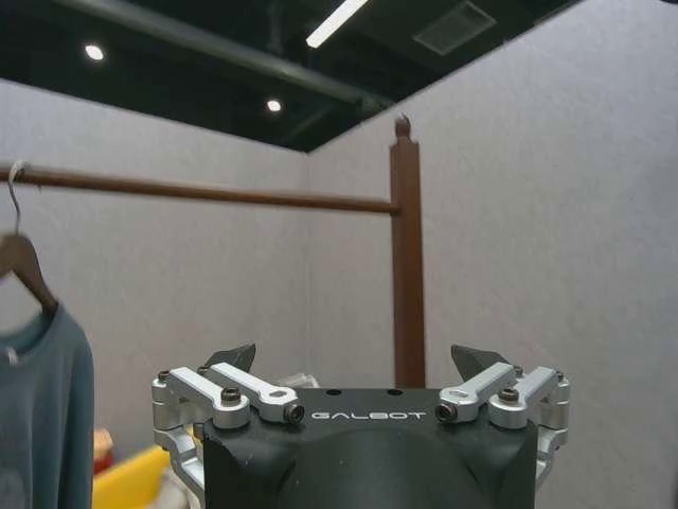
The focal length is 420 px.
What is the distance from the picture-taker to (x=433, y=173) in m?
1.661

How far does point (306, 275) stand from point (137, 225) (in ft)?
3.247

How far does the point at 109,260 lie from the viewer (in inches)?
77.70

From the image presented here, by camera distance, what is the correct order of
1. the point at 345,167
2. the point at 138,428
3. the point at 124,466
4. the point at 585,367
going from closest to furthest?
the point at 585,367 < the point at 124,466 < the point at 138,428 < the point at 345,167

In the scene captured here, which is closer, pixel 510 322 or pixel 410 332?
pixel 410 332

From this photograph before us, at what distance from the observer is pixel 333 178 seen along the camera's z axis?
2.380 meters

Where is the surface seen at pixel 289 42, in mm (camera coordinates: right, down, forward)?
(-508, -2432, 4696)

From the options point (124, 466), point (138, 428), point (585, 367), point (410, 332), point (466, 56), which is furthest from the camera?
point (466, 56)

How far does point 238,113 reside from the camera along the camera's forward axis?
6.113 meters

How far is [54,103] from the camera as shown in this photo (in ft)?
6.236

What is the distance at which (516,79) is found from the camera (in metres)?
1.406

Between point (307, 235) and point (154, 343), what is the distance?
1061 millimetres

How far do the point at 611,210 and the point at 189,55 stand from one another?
13.933 ft

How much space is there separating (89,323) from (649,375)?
2.118 m

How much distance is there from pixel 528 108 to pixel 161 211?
173.0 centimetres

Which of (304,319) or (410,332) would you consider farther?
(304,319)

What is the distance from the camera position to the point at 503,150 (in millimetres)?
1425

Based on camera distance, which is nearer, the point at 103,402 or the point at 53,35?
the point at 103,402

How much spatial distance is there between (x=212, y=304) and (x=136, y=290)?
1.267 feet

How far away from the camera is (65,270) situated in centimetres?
187.0

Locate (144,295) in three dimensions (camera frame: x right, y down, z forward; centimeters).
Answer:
(-94.0, 19.2, 204.5)

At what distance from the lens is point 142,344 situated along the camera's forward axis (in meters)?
2.016

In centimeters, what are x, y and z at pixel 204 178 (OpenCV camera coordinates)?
(-66.8, -40.2, 213.8)
